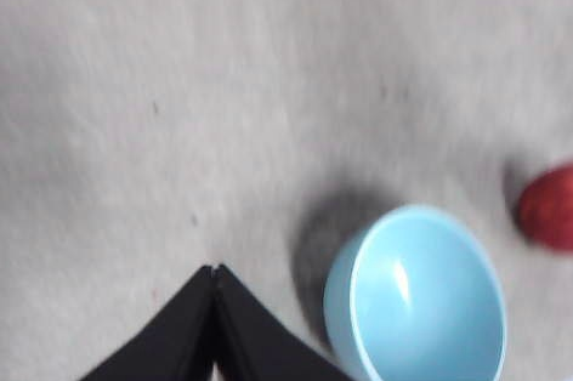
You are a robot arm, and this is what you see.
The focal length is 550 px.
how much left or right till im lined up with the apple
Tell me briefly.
25.8 centimetres right or so.
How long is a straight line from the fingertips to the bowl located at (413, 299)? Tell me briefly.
29.2 centimetres in a straight line.
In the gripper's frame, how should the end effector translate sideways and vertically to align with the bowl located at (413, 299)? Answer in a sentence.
Go 13.5 centimetres right and 14.2 centimetres down.
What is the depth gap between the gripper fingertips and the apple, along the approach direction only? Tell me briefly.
27.8 centimetres from the fingertips.
